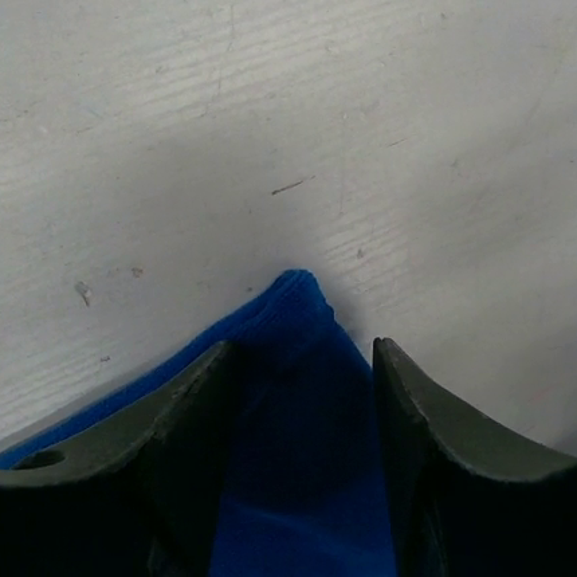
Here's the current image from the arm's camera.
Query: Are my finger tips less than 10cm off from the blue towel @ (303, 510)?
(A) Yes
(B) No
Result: (A) Yes
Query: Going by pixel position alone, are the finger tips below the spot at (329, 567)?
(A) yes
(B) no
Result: (B) no
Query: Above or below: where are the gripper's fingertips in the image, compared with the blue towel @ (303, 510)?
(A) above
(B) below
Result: (A) above
